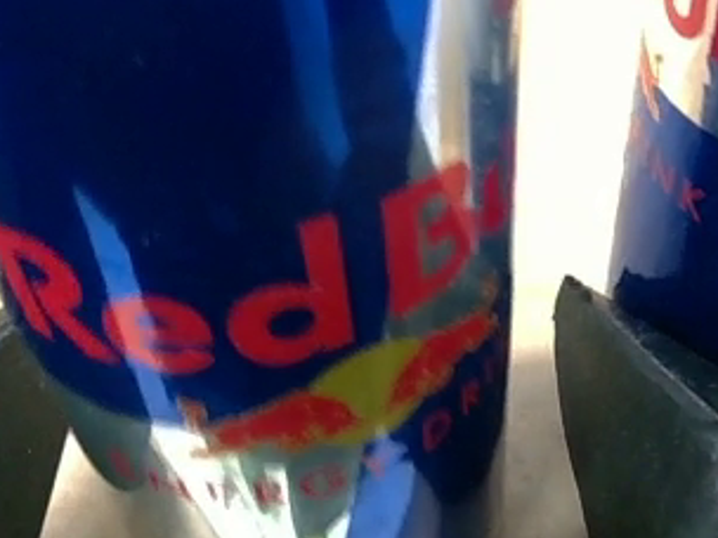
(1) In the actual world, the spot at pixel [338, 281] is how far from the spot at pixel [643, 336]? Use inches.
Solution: 2.1 inches.
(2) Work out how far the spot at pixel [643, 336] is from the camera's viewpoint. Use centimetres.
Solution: 11.5 centimetres.
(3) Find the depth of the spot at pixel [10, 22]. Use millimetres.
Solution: 58 millimetres.
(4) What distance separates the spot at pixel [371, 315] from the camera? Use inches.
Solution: 3.2 inches.
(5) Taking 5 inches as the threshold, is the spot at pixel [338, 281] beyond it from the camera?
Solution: No.
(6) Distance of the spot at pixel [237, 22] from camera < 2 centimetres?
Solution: No.
